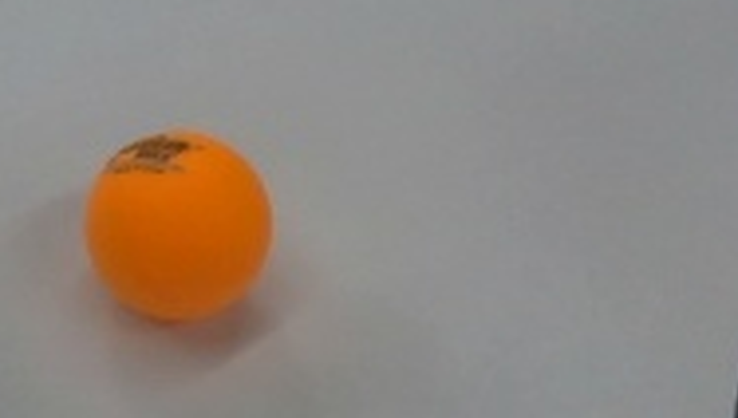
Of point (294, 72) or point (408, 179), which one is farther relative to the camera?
point (294, 72)

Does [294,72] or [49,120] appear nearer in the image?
[49,120]

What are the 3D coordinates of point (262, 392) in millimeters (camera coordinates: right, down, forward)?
(-23, 40, 181)

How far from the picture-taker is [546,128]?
0.283m

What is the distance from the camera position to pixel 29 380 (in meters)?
0.167

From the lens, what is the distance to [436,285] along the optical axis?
8.63 inches

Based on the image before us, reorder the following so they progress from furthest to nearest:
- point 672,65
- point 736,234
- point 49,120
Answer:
point 672,65 > point 736,234 > point 49,120

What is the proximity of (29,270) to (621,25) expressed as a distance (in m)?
0.249

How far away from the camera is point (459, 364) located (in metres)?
0.202

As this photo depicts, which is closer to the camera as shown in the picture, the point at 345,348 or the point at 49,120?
the point at 345,348

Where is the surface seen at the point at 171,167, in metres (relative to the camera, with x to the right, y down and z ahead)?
(-0.039, -0.008, 0.167)

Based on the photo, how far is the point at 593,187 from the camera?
26.7 cm

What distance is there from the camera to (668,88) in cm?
32.1

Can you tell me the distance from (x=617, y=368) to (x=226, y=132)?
0.120 m

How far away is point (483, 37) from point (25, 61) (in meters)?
0.158

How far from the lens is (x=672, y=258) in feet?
0.827

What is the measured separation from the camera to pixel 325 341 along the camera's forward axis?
196 mm

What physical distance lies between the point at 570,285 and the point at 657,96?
111 millimetres

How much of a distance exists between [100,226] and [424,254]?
0.294 ft

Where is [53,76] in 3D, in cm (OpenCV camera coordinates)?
(-9.0, -3.8, 23.7)

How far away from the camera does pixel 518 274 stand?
0.756ft

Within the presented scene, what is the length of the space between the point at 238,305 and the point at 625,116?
6.38 inches

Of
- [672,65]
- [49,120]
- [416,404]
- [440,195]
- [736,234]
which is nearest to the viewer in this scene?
[416,404]
